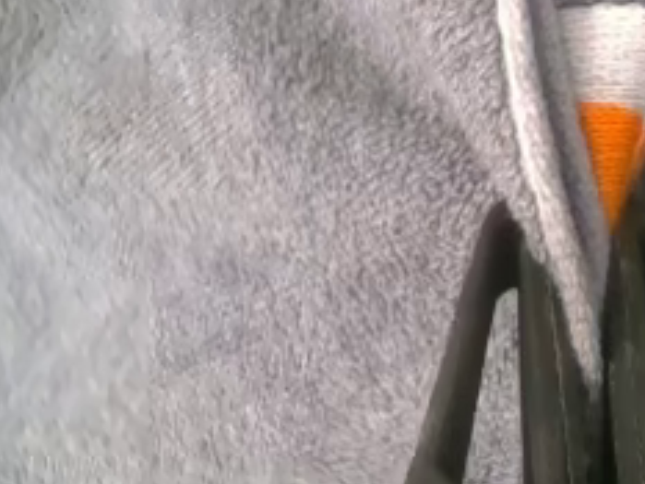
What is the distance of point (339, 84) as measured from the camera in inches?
7.13

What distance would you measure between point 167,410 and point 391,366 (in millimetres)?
63

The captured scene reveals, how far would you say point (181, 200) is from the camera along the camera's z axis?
0.210 metres

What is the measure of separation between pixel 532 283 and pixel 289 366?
9.3cm

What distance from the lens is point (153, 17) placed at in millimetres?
217

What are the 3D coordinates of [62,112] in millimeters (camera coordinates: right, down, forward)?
(-61, -32, 235)

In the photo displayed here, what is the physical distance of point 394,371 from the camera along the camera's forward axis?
0.177 m

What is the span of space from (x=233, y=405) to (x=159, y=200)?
0.050 m

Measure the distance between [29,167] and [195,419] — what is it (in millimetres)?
80

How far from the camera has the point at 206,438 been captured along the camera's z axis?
0.682 feet

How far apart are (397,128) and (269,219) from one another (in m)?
0.038

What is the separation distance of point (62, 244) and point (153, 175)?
0.122ft

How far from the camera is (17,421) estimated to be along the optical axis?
0.248 m

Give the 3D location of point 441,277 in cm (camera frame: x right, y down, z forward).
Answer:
(2.3, 0.7, 16.9)

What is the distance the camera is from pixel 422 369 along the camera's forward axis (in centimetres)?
17.3

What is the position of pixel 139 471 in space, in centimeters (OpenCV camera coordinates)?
(-4.1, 5.4, 22.1)

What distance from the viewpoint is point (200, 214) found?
0.207 m

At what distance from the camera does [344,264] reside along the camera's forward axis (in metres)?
0.183
